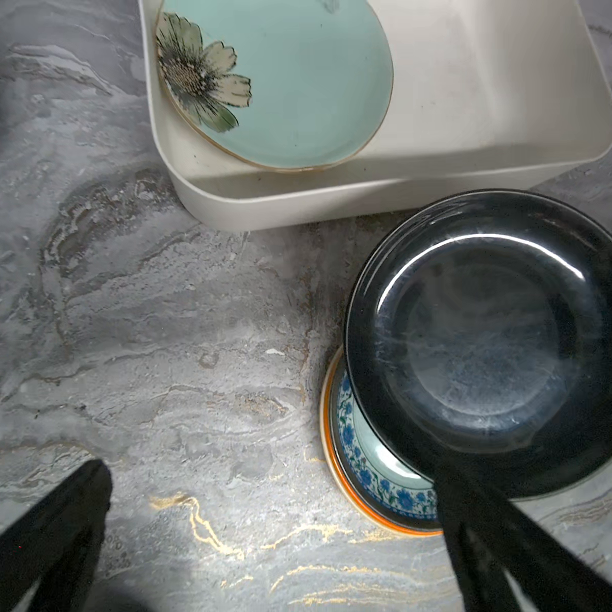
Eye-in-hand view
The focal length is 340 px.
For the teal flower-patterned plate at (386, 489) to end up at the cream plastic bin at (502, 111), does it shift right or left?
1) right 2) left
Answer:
1
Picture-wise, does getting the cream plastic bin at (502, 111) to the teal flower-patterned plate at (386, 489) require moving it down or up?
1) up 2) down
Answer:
2
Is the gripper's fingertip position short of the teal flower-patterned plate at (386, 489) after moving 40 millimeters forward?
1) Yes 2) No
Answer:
1
